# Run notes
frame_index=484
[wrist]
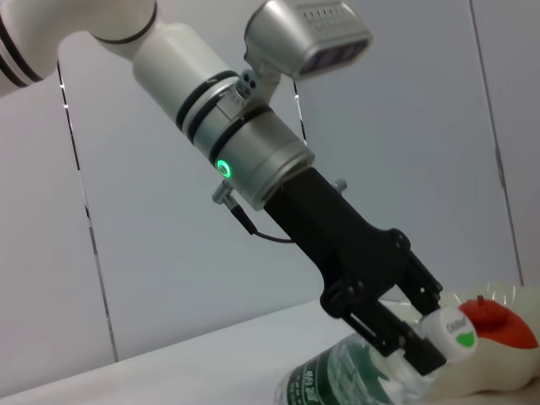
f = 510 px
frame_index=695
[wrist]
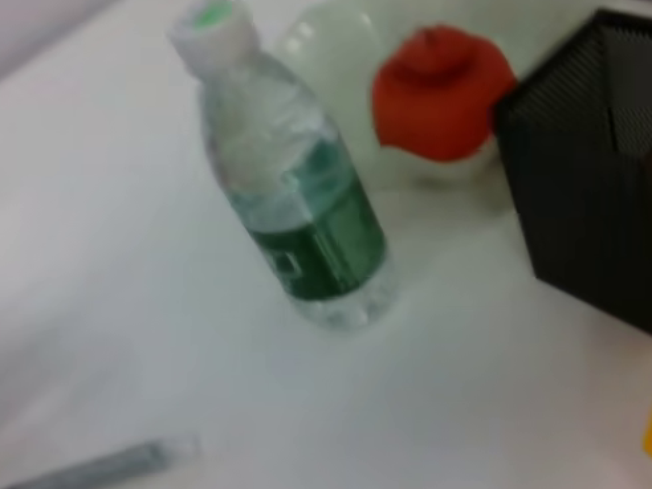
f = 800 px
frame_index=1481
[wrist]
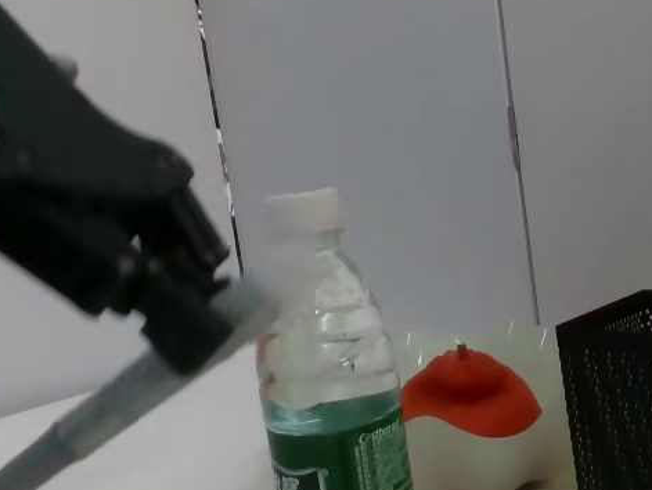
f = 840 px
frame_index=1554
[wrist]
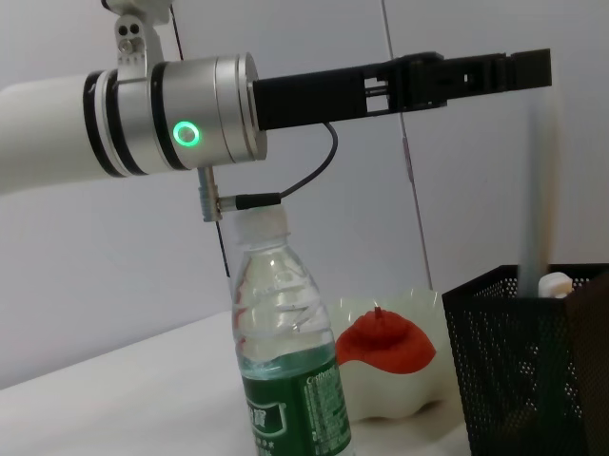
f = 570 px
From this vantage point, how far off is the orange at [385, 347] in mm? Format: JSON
{"answer_mm": 451}

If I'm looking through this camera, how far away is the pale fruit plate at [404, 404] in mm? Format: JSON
{"answer_mm": 406}

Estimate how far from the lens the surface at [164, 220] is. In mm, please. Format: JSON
{"answer_mm": 869}

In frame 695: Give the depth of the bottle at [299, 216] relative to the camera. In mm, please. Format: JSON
{"answer_mm": 355}

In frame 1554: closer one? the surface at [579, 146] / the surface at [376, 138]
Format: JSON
{"answer": "surface at [579, 146]"}

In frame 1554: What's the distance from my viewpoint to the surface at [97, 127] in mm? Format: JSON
{"answer_mm": 310}

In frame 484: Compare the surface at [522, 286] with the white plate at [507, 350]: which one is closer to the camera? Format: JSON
{"answer": "white plate at [507, 350]"}

